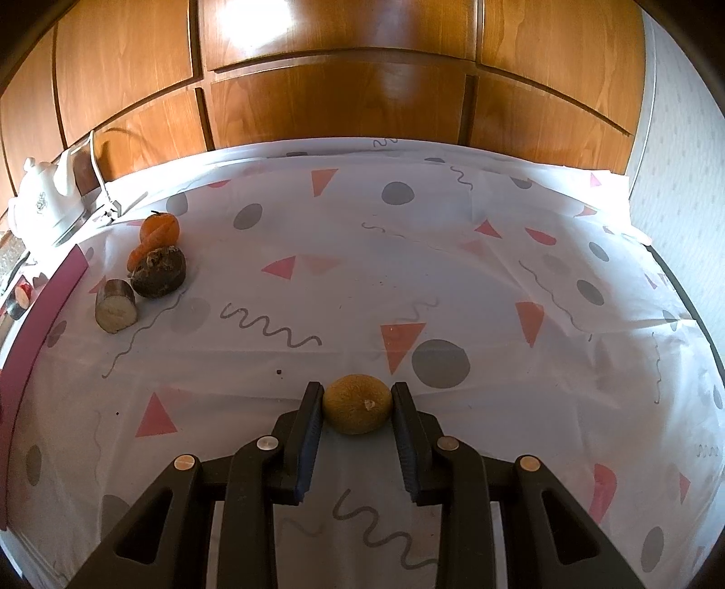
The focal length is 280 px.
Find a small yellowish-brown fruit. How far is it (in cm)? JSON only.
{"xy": [358, 410], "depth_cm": 10.3}
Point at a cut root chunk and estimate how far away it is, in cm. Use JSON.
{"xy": [116, 308], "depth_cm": 13.2}
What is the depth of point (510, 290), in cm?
16.8
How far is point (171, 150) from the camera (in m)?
0.32
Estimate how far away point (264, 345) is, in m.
0.14
